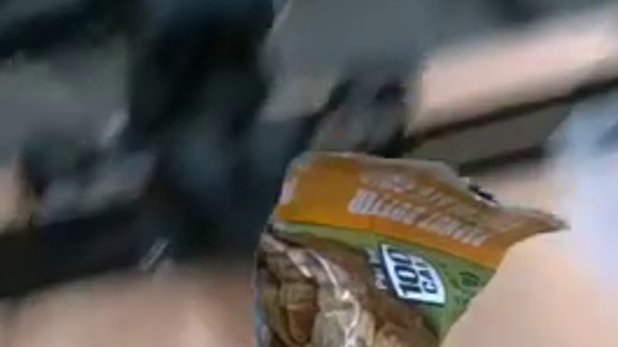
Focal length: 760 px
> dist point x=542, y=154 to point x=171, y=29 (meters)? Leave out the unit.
0.370
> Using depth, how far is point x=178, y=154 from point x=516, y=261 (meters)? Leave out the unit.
0.287
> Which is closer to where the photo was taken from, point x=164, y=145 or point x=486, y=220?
point x=486, y=220
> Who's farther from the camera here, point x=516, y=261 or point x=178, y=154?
point x=516, y=261
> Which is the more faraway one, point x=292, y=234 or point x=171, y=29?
point x=171, y=29
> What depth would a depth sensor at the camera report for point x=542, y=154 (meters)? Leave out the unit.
0.606
